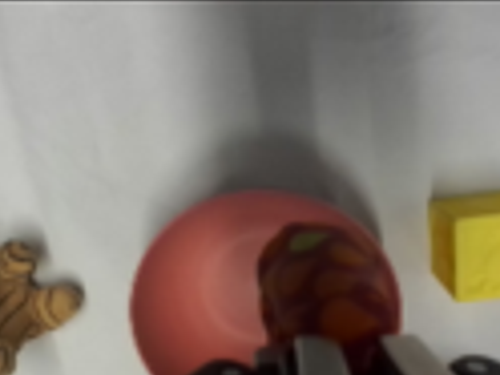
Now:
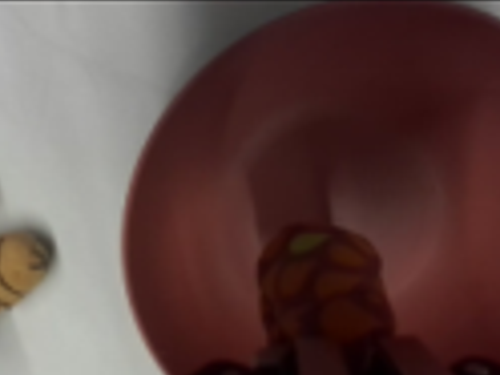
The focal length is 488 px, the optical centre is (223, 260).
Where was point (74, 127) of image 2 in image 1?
[101, 221]
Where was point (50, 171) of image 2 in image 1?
[84, 246]
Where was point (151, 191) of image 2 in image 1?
[147, 273]
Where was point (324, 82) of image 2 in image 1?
[251, 209]
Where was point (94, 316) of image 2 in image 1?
[107, 337]
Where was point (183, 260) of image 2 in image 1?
[165, 308]
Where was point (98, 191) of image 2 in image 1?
[114, 260]
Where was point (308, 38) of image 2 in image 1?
[235, 198]
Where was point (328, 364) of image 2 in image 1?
on the gripper
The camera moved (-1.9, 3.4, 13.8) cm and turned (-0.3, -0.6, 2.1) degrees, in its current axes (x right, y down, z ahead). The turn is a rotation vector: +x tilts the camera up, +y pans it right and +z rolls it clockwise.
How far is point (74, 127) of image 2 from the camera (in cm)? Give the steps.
In image 1: (101, 221)
Lens distortion: small
Corrected for the turn = (101, 221) rotated by (0.3, 0.6, -2.1) degrees = (105, 223)
Parallax in y = 223 - 127 = 96 px
Pixels from centre = 223 - 260 = -37 px
Depth = (focal length × move down - pixels from centre × move ahead) / parallax = (488 × 3.4 - (-37) × 13.8) / 96 = (1659.2 - (-510.6)) / 96 = 2169.8 / 96 = 22.6 cm
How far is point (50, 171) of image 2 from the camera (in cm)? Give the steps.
In image 1: (84, 246)
Lens distortion: small
Corrected for the turn = (84, 246) rotated by (0.3, 0.6, -2.1) degrees = (89, 248)
Parallax in y = 248 - 171 = 77 px
Pixels from centre = 248 - 260 = -12 px
Depth = (focal length × move down - pixels from centre × move ahead) / parallax = (488 × 3.4 - (-12) × 13.8) / 77 = (1659.2 - (-165.6)) / 77 = 1824.8 / 77 = 23.7 cm
